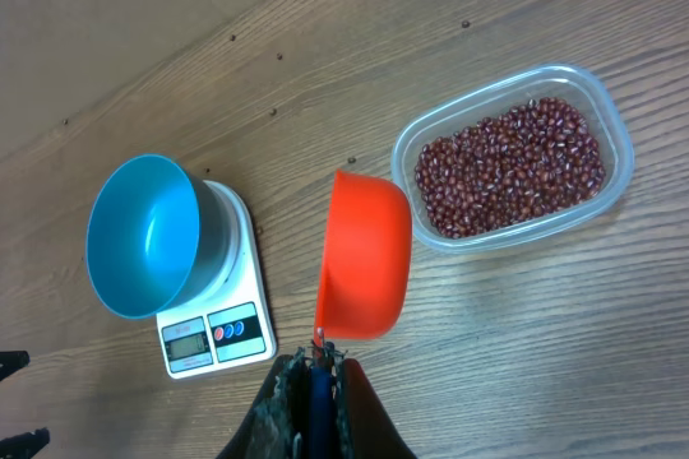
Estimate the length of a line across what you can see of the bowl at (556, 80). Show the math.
Actual size: about 12.0 cm
Edge pixels: (484, 87), (541, 237)
Size in the image = sqrt((541 - 484)^2 + (237 - 87)^2) = 160 px
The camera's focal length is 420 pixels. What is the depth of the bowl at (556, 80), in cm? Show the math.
Distance = focal length * actual size / size in the image = 420 * 12.0 / 160 = 31.5 cm
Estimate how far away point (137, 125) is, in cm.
60.2
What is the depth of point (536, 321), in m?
0.338
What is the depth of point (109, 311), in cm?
57.1
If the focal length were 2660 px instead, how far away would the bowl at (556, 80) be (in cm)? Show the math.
Distance = focal length * actual size / size in the image = 2660 * 12.0 / 160 = 199.5 cm
